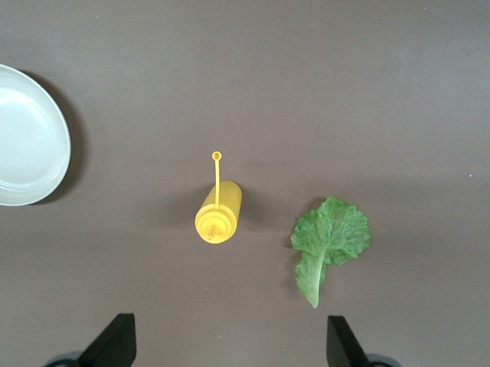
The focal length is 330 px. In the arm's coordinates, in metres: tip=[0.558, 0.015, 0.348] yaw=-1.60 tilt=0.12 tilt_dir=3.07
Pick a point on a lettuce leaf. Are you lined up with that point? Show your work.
Lettuce leaf: pixel (332, 234)
Where the gripper would land: (247, 189)
Error right in the image ≈ 0.129 m
Error up in the image ≈ -0.069 m
Image right, in the arm's axes = (cos(yaw), sin(yaw)) = (cos(-1.60), sin(-1.60)) = (-0.029, -1.000)
Image up, in the arm's axes = (-sin(yaw), cos(yaw)) = (1.000, -0.029)
Move = error right × image right + error up × image up = 0.129 × (-0.029, -1.000) + (-0.069) × (1.000, -0.029) = (-0.073, -0.127) m
Target = tip + move = (0.558, 0.015) + (-0.073, -0.127) = (0.485, -0.112) m
Length of the move = √((-0.073)² + (-0.127)²) = 0.146 m
Lined up (within 0.02 m)? 0.146 ≥ 0.02, so no
